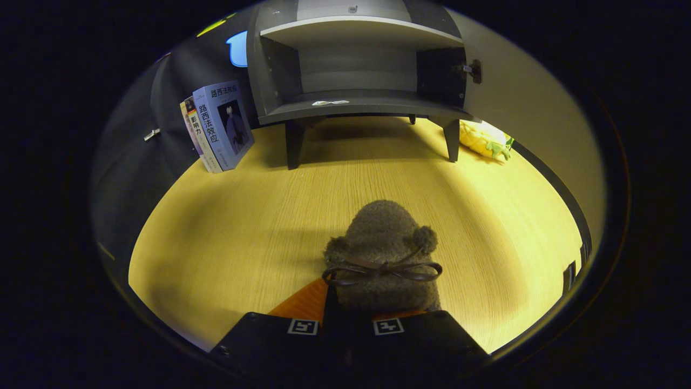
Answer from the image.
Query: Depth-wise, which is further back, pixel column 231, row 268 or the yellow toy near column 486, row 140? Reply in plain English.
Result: My answer is the yellow toy near column 486, row 140.
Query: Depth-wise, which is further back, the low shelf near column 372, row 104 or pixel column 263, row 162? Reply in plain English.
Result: My answer is pixel column 263, row 162.
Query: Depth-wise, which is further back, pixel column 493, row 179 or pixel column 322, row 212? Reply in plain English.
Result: My answer is pixel column 493, row 179.
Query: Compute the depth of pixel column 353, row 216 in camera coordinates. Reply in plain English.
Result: Maybe 228 mm.
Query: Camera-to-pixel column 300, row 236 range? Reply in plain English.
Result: Approximately 207 mm.
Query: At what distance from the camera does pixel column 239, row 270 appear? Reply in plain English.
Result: It's 168 mm away.
